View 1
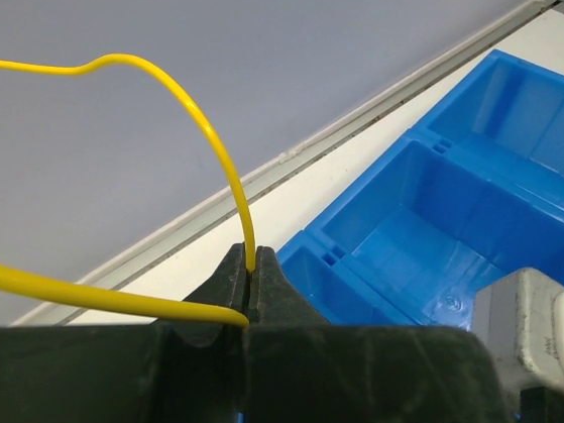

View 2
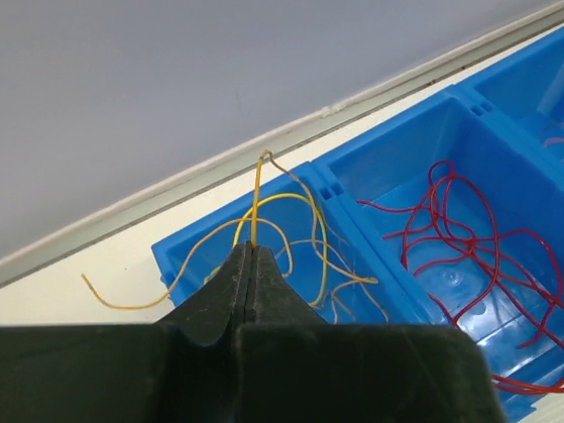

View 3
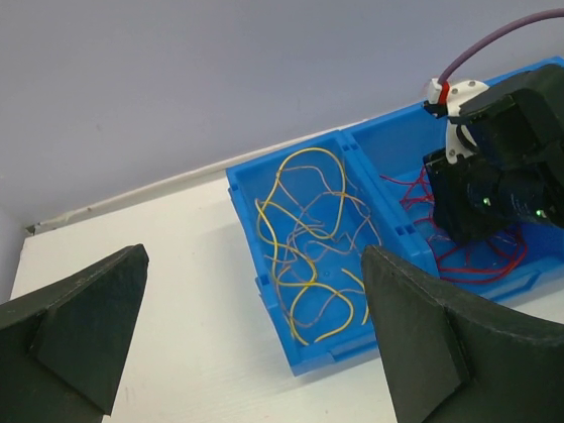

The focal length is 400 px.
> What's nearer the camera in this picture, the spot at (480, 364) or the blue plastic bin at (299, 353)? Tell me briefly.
That would be the spot at (480, 364).
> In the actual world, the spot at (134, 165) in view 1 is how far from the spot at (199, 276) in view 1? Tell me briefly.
Around 14.4 centimeters.
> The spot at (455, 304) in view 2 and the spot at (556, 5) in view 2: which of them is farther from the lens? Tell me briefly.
The spot at (556, 5) in view 2 is deeper.
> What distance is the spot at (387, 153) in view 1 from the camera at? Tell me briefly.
The depth is 37.6 centimeters.
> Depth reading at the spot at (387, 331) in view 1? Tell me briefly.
Looks like 3.4 centimeters.
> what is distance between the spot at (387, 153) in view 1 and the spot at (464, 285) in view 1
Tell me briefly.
About 16.1 centimeters.
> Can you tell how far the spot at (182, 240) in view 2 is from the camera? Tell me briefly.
Approximately 31.7 centimeters.
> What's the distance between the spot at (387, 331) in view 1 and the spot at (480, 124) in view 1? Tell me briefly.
They're about 52.5 centimeters apart.
